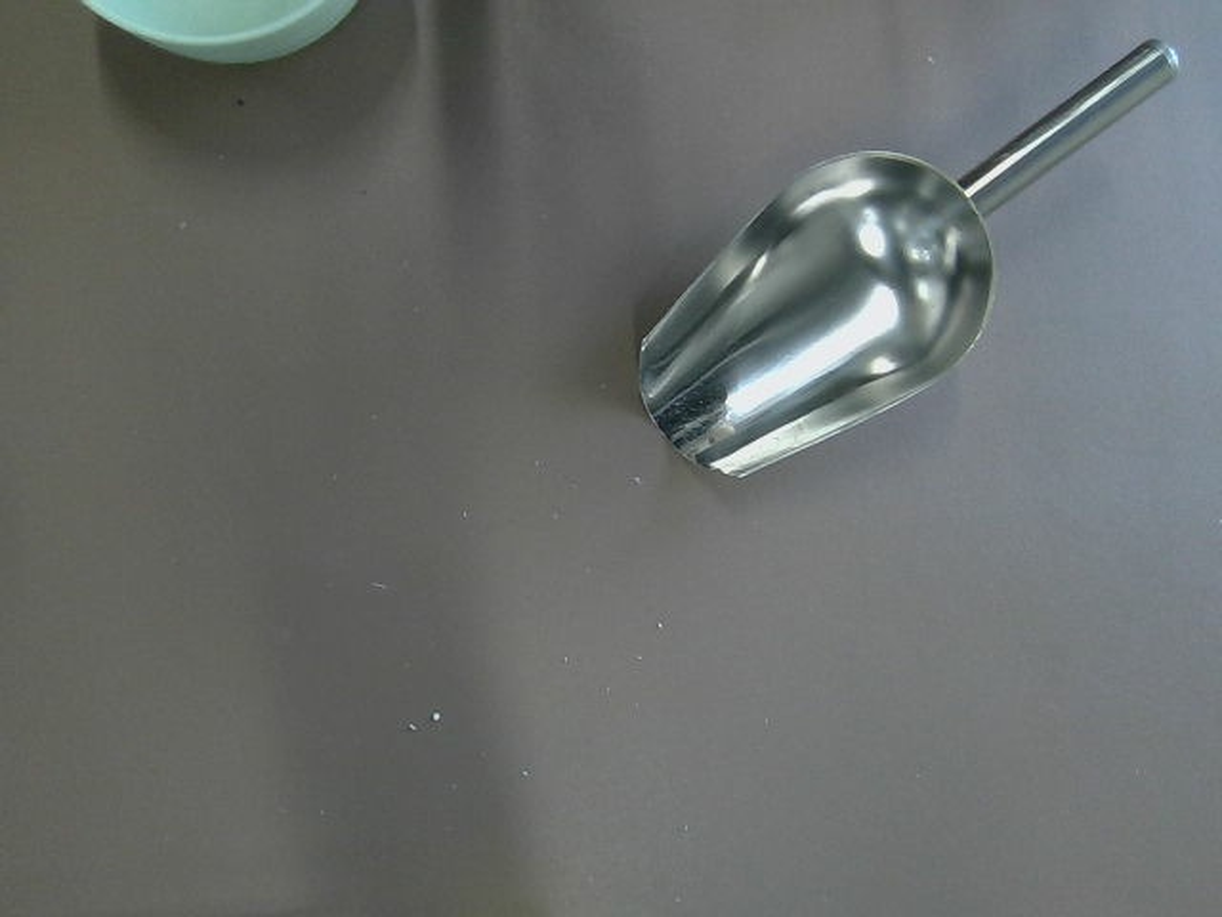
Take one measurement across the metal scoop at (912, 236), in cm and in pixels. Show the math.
Actual size ≈ 8.9 cm
Opposite edges: (841, 156), (986, 319)
Size in pixels = √((986 − 841)² + (319 − 156)²) = 218 px
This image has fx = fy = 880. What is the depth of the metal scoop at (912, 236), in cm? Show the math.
Distance from the camera = focal length × actual size / size in pixels = 880 × 8.9 / 218 = 35.9 cm
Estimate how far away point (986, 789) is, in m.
0.385
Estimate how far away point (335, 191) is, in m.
0.380
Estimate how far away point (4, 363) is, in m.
0.374
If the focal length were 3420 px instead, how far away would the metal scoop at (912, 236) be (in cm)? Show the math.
Distance from the camera = focal length × actual size / size in pixels = 3420 × 8.9 / 218 = 139.6 cm
